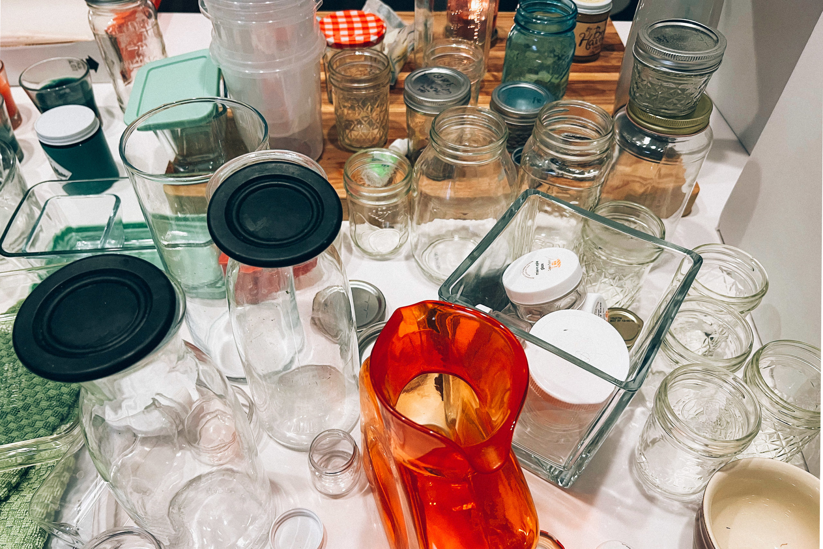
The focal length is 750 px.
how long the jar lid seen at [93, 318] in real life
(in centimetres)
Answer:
9.1cm
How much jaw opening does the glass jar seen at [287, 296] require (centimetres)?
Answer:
8.6cm
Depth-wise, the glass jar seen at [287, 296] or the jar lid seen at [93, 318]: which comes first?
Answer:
The jar lid
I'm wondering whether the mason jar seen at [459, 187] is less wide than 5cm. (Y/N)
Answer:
N
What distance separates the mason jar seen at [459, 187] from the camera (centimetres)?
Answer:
70.8cm
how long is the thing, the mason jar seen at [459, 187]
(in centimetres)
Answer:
16.7cm
